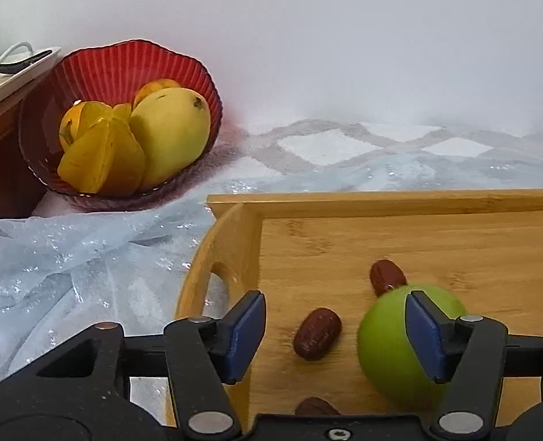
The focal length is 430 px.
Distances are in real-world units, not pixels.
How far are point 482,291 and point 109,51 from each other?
0.462m

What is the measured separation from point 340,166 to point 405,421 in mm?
387

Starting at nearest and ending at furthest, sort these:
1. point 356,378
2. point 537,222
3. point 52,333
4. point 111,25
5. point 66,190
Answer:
point 356,378
point 52,333
point 537,222
point 66,190
point 111,25

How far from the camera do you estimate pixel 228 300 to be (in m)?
0.259

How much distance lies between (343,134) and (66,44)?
1.325 ft

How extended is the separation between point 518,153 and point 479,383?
476 millimetres

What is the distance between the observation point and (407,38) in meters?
0.493

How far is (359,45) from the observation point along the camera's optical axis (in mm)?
504

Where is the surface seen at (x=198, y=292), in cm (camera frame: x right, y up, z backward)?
(-4.1, -4.0, -23.2)

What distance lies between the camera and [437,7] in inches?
18.31

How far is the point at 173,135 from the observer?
0.370 m

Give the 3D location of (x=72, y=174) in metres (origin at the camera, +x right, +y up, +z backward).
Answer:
(-0.181, 0.039, -0.355)

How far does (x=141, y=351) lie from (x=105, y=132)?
26.2 cm

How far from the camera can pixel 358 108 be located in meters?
0.555

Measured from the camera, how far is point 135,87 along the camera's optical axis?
465mm

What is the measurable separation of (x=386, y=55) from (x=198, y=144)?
0.936 ft

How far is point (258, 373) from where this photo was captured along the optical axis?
0.730ft

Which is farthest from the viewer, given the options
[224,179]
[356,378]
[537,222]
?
[224,179]

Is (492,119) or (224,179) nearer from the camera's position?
(224,179)

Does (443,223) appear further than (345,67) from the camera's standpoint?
No

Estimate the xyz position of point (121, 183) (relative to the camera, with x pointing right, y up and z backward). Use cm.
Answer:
(-13.4, 3.1, -36.3)

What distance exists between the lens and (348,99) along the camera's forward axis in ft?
1.801

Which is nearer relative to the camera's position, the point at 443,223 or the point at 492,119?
the point at 443,223
